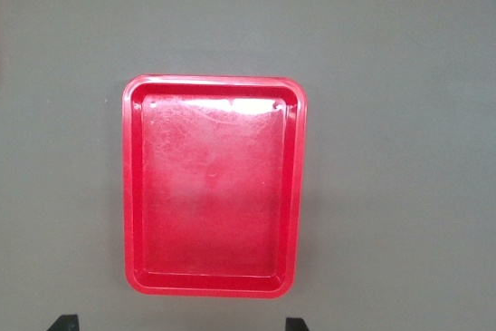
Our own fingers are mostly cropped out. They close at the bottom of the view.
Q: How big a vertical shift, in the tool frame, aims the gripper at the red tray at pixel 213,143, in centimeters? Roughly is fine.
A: up 10 cm
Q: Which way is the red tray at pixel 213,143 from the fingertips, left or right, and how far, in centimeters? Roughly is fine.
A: right 2 cm
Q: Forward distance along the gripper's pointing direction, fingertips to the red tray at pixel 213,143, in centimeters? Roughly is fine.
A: approx. 39 cm
